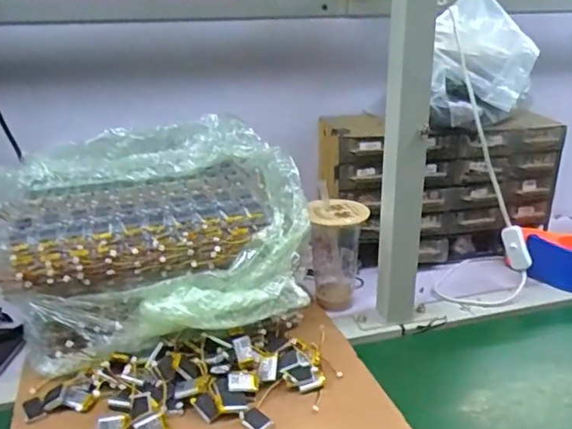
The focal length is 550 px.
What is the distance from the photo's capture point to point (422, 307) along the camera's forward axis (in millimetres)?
744

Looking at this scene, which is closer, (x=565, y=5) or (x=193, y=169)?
(x=193, y=169)

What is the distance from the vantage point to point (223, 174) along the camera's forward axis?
2.556 ft

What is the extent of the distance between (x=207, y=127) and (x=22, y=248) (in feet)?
1.034

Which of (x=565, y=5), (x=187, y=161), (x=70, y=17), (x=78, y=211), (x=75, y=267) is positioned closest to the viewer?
(x=75, y=267)

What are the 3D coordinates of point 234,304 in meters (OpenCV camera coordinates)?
(-0.054, 0.095, 0.585)

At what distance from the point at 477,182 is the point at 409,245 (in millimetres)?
222

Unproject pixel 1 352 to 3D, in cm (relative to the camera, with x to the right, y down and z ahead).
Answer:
(-34.2, 16.6, 67.7)

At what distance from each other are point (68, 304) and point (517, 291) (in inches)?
22.97

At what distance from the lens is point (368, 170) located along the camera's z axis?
0.783 metres

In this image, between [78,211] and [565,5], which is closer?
[78,211]

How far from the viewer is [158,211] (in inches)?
25.91

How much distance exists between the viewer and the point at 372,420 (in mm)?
550

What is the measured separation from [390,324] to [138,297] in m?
0.317

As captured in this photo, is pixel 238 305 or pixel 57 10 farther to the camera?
pixel 57 10

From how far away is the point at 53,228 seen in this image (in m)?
0.619

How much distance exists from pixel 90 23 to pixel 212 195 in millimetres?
401

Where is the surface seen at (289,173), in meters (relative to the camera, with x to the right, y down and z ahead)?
(0.005, -0.052, 0.701)

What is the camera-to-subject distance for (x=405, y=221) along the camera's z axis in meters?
0.658

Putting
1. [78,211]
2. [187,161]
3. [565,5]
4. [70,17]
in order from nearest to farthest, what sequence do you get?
1. [78,211]
2. [187,161]
3. [70,17]
4. [565,5]

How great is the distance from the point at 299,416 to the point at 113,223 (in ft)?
0.959

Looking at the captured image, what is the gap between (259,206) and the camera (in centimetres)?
66.7

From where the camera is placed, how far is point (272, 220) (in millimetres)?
642
